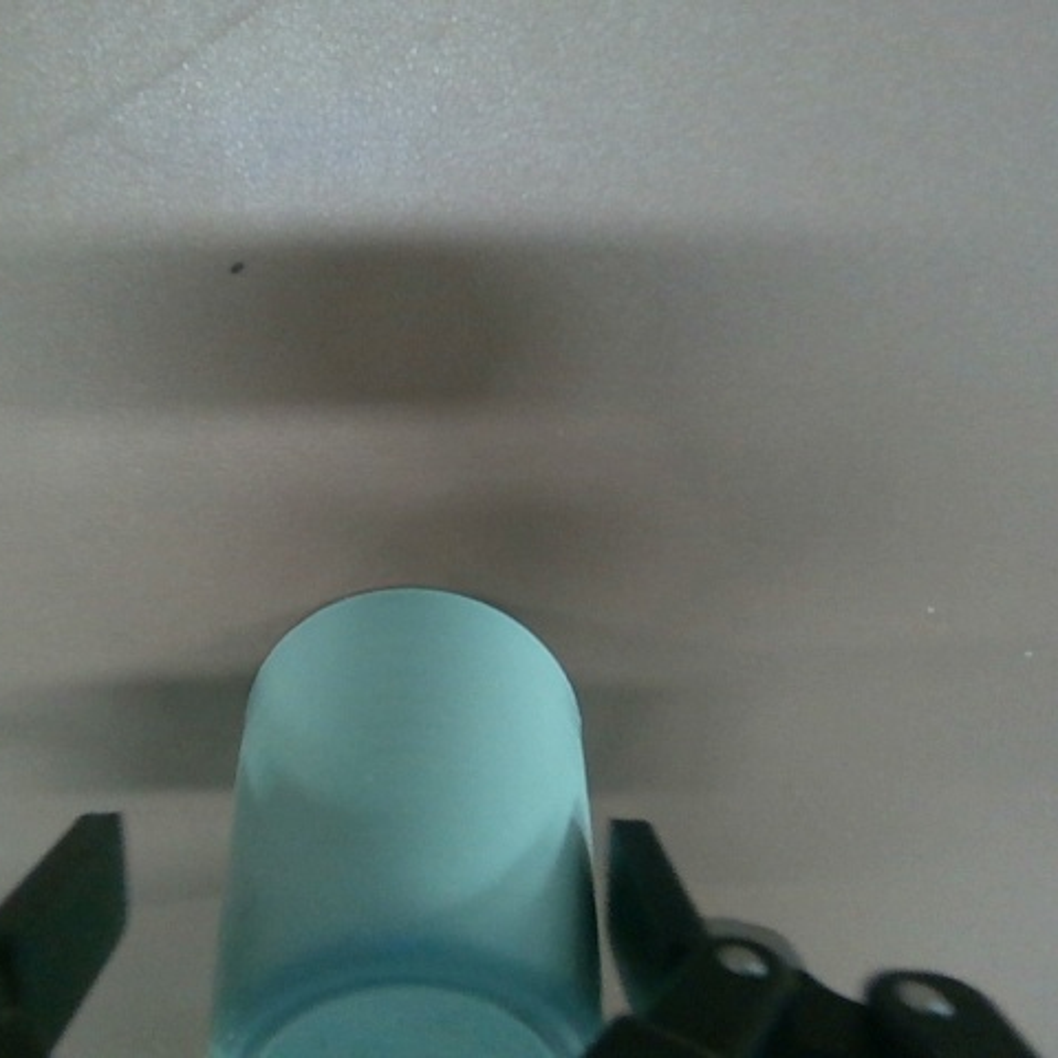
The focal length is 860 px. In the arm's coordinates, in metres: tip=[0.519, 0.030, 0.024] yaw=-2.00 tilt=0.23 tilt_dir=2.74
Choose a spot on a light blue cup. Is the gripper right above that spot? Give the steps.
Light blue cup: pixel (408, 920)
Spot straight below the gripper: (380, 759)
Error right in the image ≈ 0.007 m
Error up in the image ≈ 0.030 m, ignoring height (the point only appears below the landing spot because of the viewpoint)
Image right, in the arm's axes = (cos(yaw), sin(yaw)) = (cos(-2.00), sin(-2.00)) = (-0.416, -0.909)
Image up, in the arm's axes = (-sin(yaw), cos(yaw)) = (0.909, -0.416)
Move = error right · image right + error up · image up = 0.007 · (-0.416, -0.909) + 0.030 · (0.909, -0.416) = (0.024, -0.019) m
Goal = tip + move = (0.519, 0.030) + (0.024, -0.019) = (0.543, 0.011) m
Distance to move = √(0.024² + (-0.019)²) = 0.031 m
Lined up (within 0.02 m)? 0.031 ≥ 0.02, so no
